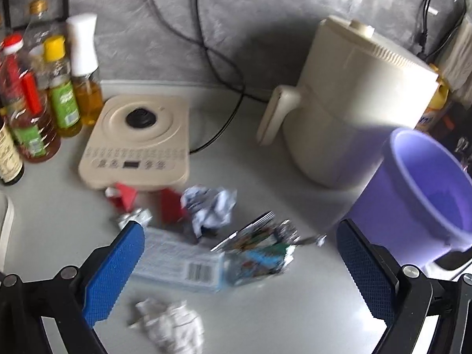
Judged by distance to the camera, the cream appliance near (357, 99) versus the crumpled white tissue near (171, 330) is farther.
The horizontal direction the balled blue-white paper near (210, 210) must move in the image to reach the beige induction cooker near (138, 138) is left.
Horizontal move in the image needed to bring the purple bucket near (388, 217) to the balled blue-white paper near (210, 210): left.
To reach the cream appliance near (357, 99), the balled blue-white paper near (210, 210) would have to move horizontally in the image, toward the right.
